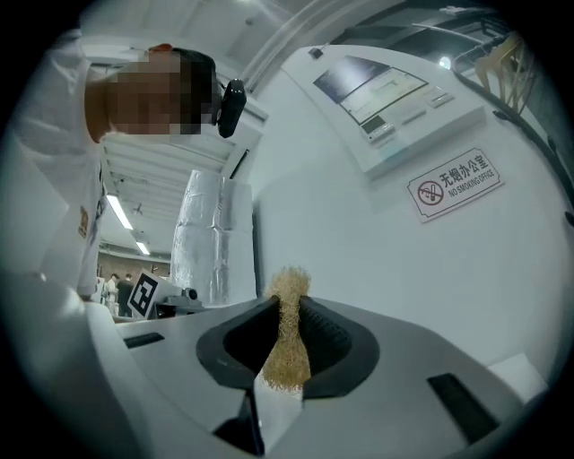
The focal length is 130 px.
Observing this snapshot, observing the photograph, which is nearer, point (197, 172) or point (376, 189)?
point (376, 189)

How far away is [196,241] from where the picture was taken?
49.6 centimetres

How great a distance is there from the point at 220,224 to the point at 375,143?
2.213 feet

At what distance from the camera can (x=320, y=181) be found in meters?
0.505

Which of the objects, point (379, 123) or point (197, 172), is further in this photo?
point (197, 172)

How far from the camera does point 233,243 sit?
1.966ft

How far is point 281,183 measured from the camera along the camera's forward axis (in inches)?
27.89

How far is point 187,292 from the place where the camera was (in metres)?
0.181

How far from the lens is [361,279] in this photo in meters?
0.329

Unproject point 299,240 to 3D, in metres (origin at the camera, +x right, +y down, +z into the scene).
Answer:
(0.040, 0.042, 0.529)

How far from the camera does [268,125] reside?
108.7cm

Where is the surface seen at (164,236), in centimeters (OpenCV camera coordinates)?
(-355.7, 17.9, 307.3)

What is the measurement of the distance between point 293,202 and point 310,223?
0.152m

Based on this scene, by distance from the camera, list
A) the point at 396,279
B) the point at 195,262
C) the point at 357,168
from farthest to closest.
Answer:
the point at 195,262
the point at 357,168
the point at 396,279

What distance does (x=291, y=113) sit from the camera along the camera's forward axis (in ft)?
2.649

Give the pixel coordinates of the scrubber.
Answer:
(287, 345)

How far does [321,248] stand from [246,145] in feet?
4.306

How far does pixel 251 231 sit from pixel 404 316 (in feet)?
2.238
